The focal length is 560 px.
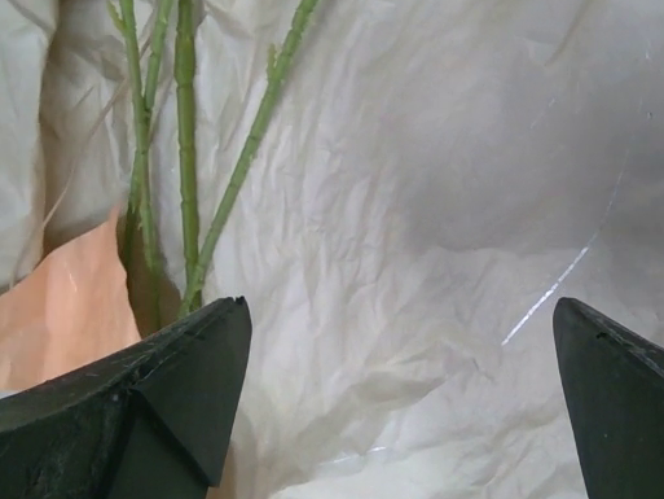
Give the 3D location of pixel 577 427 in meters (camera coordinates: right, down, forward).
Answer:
(0.056, 0.041, 0.123)

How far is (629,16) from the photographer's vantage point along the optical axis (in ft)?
0.51

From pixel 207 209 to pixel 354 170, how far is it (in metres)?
0.09

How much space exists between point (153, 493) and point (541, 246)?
0.14m

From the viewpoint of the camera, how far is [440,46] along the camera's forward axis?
0.637 ft

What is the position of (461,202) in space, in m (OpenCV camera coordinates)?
(0.048, -0.017, 0.202)

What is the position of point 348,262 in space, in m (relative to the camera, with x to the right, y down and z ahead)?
(0.008, 0.005, 0.239)

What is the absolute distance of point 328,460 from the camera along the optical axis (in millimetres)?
275

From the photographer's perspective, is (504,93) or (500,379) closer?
(504,93)

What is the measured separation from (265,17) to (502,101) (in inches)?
4.41

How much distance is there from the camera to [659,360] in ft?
0.30

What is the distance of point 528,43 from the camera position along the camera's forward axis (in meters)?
0.17

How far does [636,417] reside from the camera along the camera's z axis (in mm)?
89

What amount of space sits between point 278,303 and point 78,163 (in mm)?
163

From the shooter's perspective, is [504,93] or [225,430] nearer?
[225,430]

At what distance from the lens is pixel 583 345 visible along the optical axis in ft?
0.39

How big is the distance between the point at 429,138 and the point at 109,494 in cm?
15.7

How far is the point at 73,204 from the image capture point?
1.160ft

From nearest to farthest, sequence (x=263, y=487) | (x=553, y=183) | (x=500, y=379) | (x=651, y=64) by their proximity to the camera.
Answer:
(x=651, y=64) → (x=553, y=183) → (x=500, y=379) → (x=263, y=487)

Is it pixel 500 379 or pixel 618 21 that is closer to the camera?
pixel 618 21

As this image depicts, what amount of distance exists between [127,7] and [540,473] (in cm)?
26.7

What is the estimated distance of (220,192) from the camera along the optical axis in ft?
0.91

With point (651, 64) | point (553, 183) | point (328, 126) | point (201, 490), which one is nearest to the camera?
point (201, 490)
